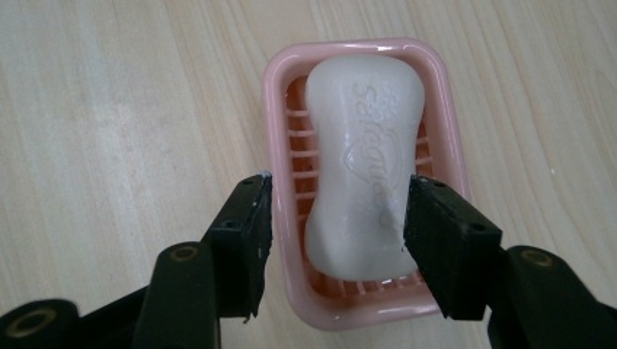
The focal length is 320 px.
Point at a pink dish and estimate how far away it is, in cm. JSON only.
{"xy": [281, 109], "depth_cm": 13.3}
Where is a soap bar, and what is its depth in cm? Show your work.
Position in the image: (364, 167)
Opposite edges: (363, 281), (365, 56)
Size in pixels = √((365 - 363)² + (281 - 56)²) = 225 px
Real size ≈ 9.1 cm
Distance = focal length × real size / size in pixels = 320 × 9.1 / 225 = 12.9 cm
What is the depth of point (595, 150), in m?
0.186
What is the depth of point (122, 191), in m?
0.154
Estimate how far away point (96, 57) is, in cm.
16.0
